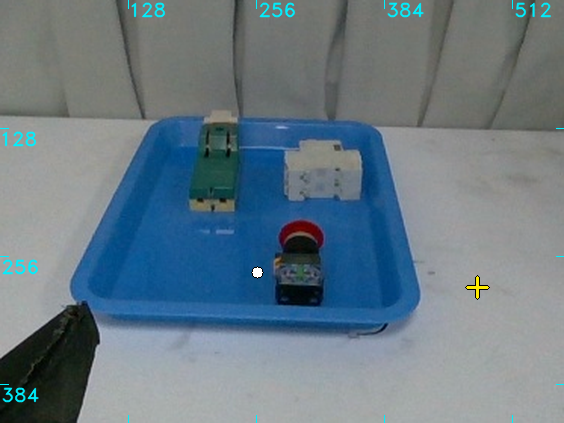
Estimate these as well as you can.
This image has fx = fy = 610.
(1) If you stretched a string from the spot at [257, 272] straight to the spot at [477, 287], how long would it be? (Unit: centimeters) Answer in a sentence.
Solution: The vector from the spot at [257, 272] to the spot at [477, 287] has a length of 18 centimeters.
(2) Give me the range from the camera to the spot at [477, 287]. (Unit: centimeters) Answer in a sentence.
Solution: Judging by eye, the spot at [477, 287] is 51 centimeters from the camera.
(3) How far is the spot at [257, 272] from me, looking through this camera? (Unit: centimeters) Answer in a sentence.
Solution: Seen from the camera, the spot at [257, 272] lies at a depth of 52 centimeters.
